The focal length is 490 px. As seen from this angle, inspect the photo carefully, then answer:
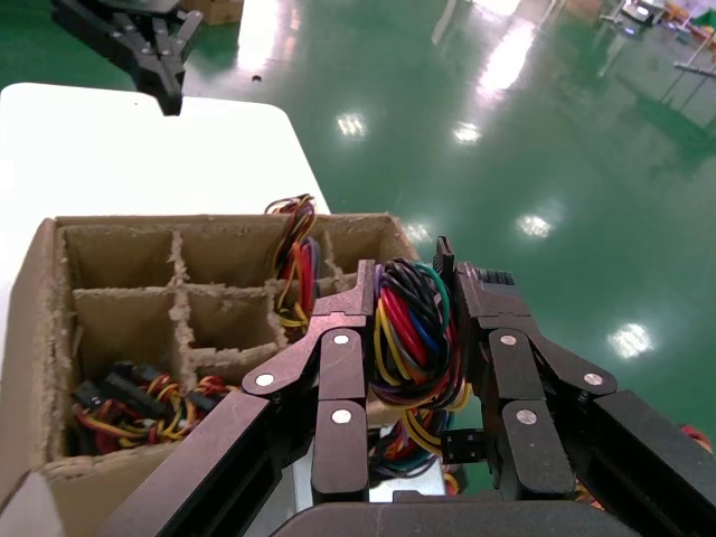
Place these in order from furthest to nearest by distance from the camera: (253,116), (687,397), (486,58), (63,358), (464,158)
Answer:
(486,58) > (464,158) > (687,397) > (253,116) > (63,358)

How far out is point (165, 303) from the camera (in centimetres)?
50.1

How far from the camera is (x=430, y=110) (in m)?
3.148

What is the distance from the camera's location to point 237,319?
550mm

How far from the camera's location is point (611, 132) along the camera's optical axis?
384.0 cm

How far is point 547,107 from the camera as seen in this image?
375.8 centimetres

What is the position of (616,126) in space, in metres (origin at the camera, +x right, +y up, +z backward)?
(2.165, 1.183, -3.954)

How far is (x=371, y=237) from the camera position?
2.149ft

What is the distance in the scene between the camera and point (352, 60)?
3.269m

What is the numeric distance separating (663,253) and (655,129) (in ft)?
6.287

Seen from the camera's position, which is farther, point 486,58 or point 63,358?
point 486,58

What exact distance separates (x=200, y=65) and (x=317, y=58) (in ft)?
2.557

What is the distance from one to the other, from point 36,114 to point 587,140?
3.584m

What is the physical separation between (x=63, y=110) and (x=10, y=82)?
5.011 feet

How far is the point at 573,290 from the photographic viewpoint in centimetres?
238.9

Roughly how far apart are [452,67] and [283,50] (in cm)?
134.9

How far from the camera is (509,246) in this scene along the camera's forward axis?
246.0 centimetres

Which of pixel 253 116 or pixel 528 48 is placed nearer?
pixel 253 116

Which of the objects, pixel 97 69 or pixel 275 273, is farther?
pixel 97 69

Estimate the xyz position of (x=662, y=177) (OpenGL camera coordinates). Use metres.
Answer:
(2.334, 0.699, -3.597)

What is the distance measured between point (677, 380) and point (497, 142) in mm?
1751

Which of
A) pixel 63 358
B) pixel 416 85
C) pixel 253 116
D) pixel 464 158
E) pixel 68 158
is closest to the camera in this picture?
pixel 63 358

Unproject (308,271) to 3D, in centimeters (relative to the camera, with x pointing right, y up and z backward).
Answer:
(-5.4, -0.3, -54.1)
